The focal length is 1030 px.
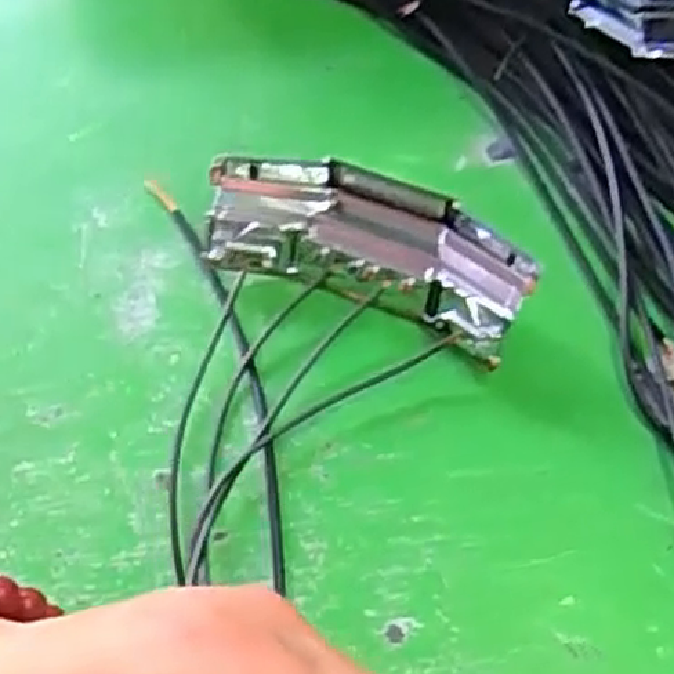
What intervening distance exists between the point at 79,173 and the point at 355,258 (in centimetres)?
10.3

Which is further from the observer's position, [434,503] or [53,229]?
[53,229]

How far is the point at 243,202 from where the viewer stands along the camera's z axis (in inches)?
12.31

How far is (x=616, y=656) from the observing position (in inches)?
9.98

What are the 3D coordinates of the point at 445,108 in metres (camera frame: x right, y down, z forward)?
(0.037, -0.077, 0.358)

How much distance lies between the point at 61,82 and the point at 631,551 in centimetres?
25.1

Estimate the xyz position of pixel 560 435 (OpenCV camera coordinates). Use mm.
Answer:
(63, 28, 288)

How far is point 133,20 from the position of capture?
0.391 metres

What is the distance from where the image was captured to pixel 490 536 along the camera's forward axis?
0.891 feet

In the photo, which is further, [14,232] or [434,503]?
[14,232]

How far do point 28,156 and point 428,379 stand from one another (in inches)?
6.25

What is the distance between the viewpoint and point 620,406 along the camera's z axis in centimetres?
29.4

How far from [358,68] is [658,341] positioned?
0.145 m

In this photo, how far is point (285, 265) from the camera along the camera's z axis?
1.039 feet

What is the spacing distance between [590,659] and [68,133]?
9.46 inches

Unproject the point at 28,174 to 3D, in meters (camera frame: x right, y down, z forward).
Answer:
(-0.102, -0.053, 0.350)

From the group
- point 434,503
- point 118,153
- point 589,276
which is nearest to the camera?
point 434,503

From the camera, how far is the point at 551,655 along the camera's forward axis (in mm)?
254

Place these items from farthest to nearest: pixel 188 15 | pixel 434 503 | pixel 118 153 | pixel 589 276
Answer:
1. pixel 188 15
2. pixel 118 153
3. pixel 589 276
4. pixel 434 503

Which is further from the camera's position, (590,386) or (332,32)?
(332,32)

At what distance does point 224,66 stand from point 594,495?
0.200m

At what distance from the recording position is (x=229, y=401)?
0.979ft

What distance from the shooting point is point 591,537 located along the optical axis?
0.271 meters
